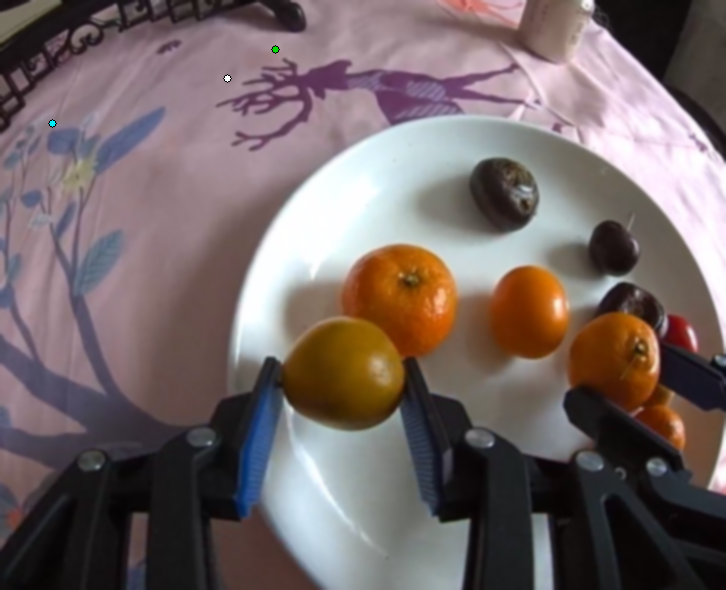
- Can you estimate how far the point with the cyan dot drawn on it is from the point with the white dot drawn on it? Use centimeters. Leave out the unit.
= 17.0
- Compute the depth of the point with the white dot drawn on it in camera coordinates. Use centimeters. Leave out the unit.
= 23.8
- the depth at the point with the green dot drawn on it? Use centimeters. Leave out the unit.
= 25.8
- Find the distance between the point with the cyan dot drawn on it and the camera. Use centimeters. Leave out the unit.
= 21.8
